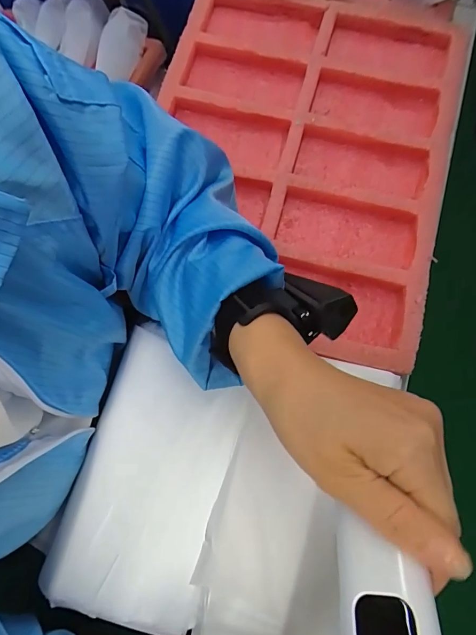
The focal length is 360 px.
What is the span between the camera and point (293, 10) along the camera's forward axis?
1.449 feet

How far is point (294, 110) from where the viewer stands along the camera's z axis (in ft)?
1.359

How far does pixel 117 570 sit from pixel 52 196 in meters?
0.291

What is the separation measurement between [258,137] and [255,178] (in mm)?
64

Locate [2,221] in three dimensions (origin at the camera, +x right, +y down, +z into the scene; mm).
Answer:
(-101, -41, 160)

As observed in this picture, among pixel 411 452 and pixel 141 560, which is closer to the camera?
pixel 411 452

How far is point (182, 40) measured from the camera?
429mm

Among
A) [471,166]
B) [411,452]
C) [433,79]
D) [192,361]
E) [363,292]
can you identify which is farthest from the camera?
[471,166]

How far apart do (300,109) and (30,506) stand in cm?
45.3

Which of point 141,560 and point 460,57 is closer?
point 141,560

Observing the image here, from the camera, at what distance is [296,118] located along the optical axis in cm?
41.1

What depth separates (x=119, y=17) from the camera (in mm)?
665

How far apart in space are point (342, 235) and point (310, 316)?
0.175 m

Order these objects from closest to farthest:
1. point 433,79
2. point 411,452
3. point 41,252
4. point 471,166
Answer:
1. point 411,452
2. point 41,252
3. point 433,79
4. point 471,166

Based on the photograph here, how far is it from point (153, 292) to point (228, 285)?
7.3 centimetres

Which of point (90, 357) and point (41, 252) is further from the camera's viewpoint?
point (90, 357)

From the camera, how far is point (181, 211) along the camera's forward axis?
0.291 m

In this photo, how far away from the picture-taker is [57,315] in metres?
0.234

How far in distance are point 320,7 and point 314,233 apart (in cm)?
27.0

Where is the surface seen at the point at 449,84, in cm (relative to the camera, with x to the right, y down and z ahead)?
(23.1, -25.3, 40.6)

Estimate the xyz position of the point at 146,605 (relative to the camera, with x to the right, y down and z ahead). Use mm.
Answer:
(-75, 237, 285)

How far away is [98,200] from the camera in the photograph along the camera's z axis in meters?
0.219

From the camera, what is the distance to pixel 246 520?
11.03 inches
